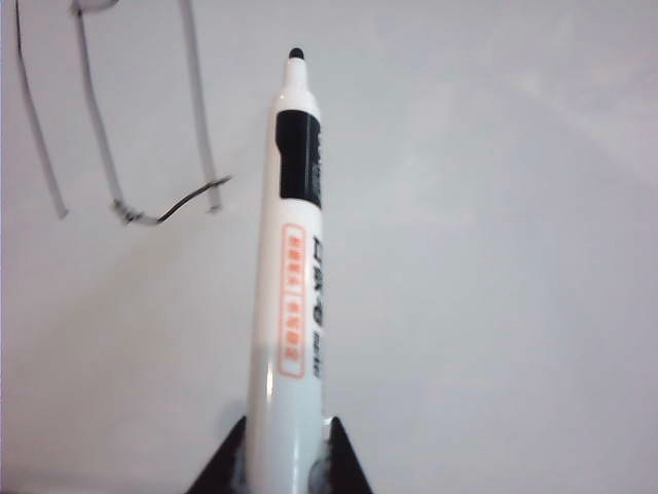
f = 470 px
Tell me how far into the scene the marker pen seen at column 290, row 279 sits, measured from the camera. 10.3 cm
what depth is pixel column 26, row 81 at 29.1 cm
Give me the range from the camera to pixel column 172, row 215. 32.9 cm
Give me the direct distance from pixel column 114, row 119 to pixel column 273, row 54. 11.2 cm
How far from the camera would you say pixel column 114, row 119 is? 29.8 cm
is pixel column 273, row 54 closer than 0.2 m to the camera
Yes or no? no
